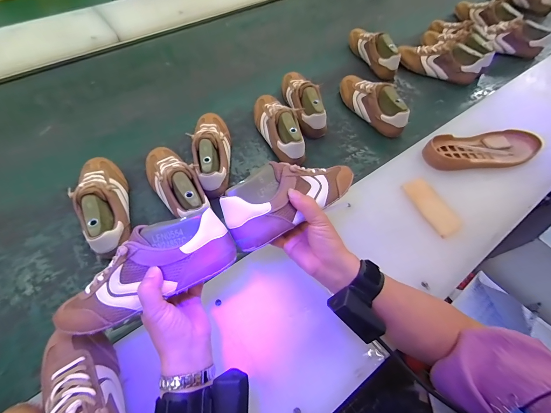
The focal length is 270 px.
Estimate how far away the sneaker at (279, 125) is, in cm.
66.6
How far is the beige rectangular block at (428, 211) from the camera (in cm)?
51.8
